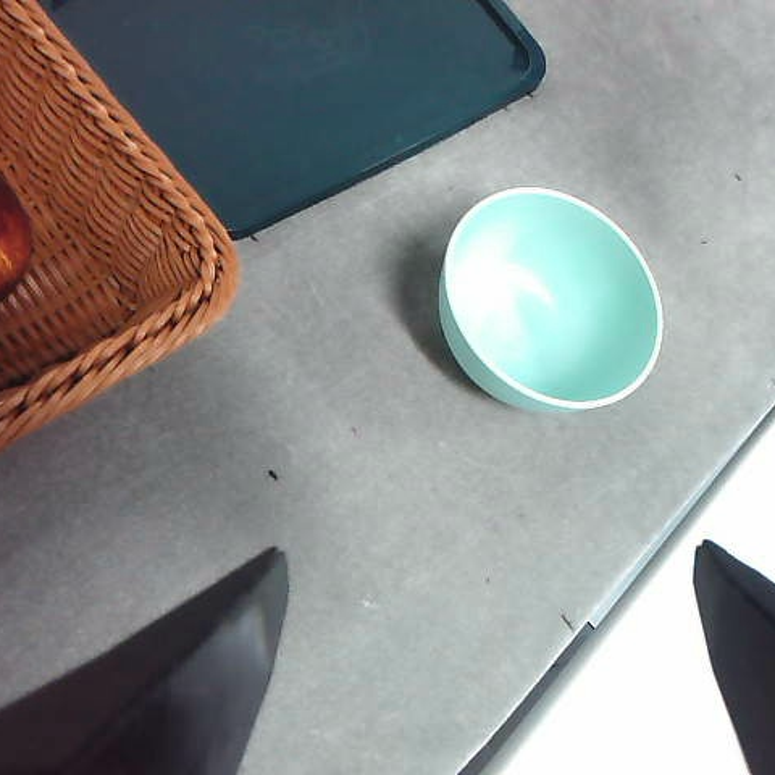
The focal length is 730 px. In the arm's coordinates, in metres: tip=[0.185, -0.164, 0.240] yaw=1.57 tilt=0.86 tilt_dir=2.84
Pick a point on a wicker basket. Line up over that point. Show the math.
Wicker basket: pixel (131, 275)
Going straight down, the gripper lands at: (325, 676)
Offset right in the picture ≈ -0.102 m
Offset up in the picture ≈ 0.159 m
Picture right, in the arm's axes = (cos(yaw), sin(yaw)) = (cos(1.57), sin(1.57)) = (0.001, 1.000)
Picture up, in the arm's axes = (-sin(yaw), cos(yaw)) = (-1.000, 0.001)
Move = offset right × picture right + offset up × picture up = -0.102 × (0.001, 1.000) + 0.159 × (-1.000, 0.001) = (-0.159, -0.102) m
Goal = tip + move = (0.185, -0.164) + (-0.159, -0.102) = (0.026, -0.266) m
Distance to move = √((-0.159)² + (-0.102)²) = 0.189 m
Lined up already (within 0.02 m)? 0.189 ≥ 0.02, so no
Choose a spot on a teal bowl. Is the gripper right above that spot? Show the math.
Teal bowl: pixel (551, 315)
Going straight down, the gripper lands at: (325, 676)
Offset right in the picture ≈ 0.110 m
Offset up in the picture ≈ 0.197 m
Picture right, in the arm's axes = (cos(yaw), sin(yaw)) = (cos(1.57), sin(1.57)) = (0.001, 1.000)
Picture up, in the arm's axes = (-sin(yaw), cos(yaw)) = (-1.000, 0.001)
Move = offset right × picture right + offset up × picture up = 0.110 × (0.001, 1.000) + 0.197 × (-1.000, 0.001) = (-0.197, 0.110) m
Goal = tip + move = (0.185, -0.164) + (-0.197, 0.110) = (-0.012, -0.054) m
Distance to move = √((-0.197)² + 0.110²) = 0.226 m
Lined up (within 0.02 m)? 0.226 ≥ 0.02, so no
